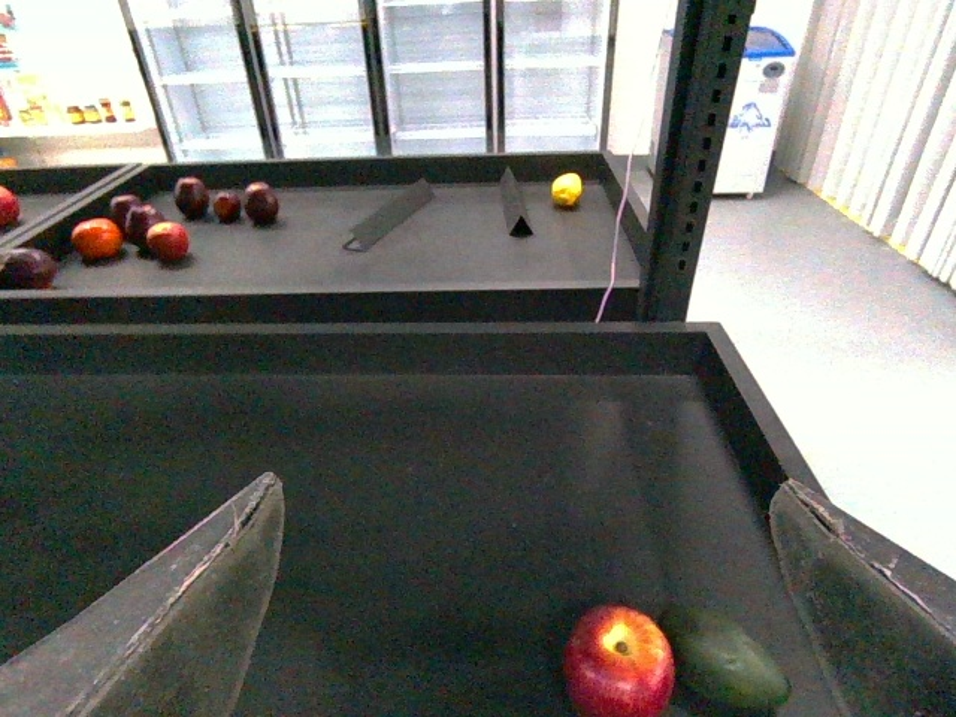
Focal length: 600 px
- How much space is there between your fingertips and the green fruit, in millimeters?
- 424mm
